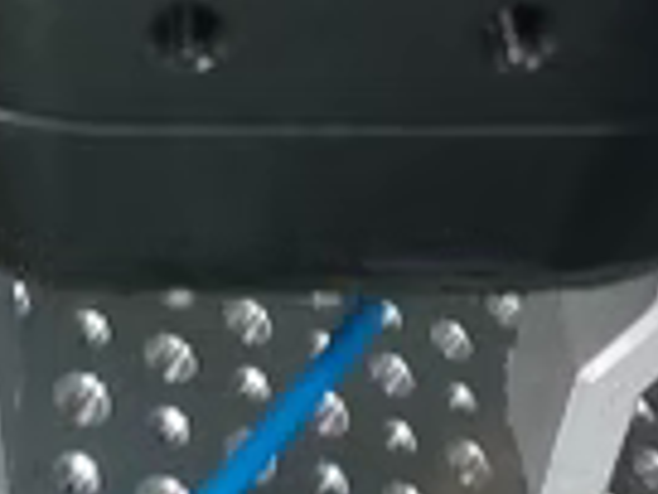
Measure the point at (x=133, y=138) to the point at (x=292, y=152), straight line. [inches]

Roughly 0.4 in.

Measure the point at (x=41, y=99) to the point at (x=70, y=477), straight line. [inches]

Roughly 5.3 in.

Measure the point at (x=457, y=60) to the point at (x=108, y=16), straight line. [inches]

Roughly 0.7 in.

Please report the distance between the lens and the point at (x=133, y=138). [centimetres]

Roughly 8.3 cm.

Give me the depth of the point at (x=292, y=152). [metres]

Roughly 0.085 m.

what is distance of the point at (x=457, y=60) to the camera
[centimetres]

Roughly 8.1 cm.

